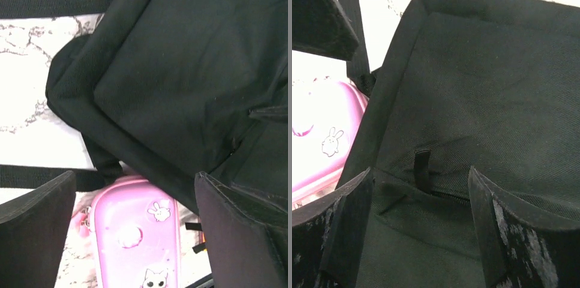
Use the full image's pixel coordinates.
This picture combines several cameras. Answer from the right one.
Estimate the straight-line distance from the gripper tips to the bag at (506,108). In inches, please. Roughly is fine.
approx. 3 in
